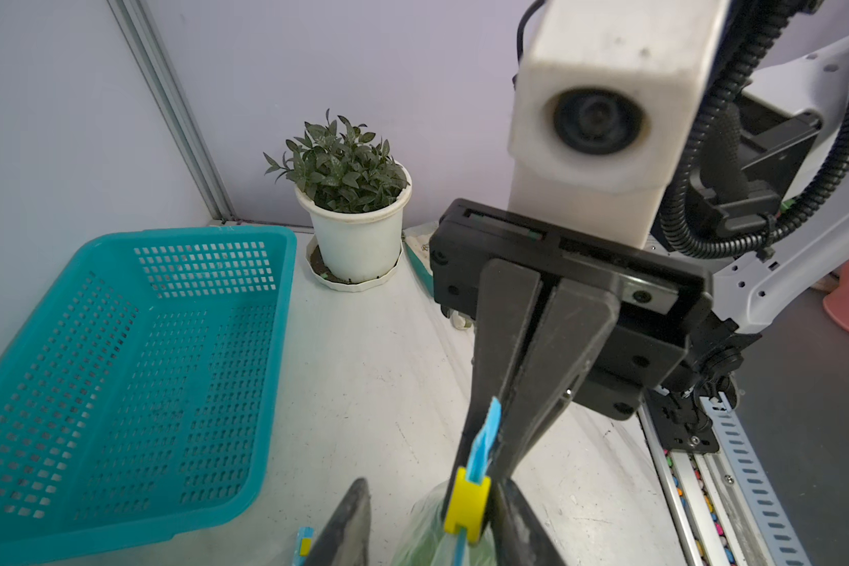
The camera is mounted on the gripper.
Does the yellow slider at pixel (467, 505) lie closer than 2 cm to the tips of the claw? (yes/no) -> Yes
